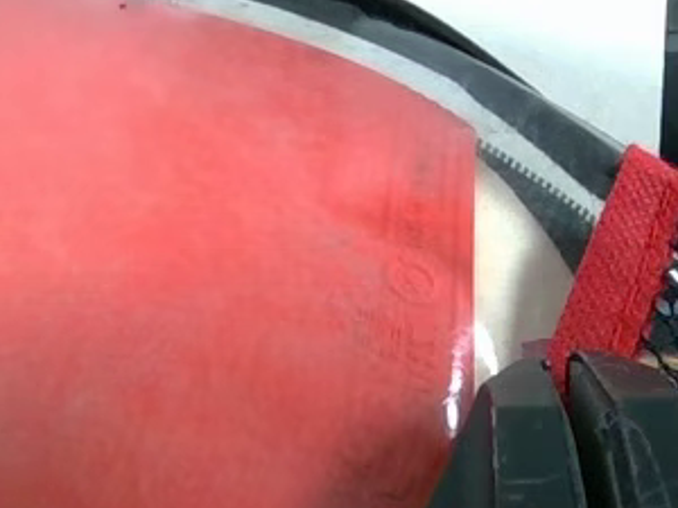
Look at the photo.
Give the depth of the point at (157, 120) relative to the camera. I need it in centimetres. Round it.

roughly 13 cm

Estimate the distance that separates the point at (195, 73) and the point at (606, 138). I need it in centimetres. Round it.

roughly 6 cm

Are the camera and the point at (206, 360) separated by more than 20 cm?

no

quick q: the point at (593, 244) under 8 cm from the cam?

no

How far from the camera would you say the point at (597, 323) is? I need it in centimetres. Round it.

roughly 11 cm

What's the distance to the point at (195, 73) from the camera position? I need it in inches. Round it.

roughly 5 in

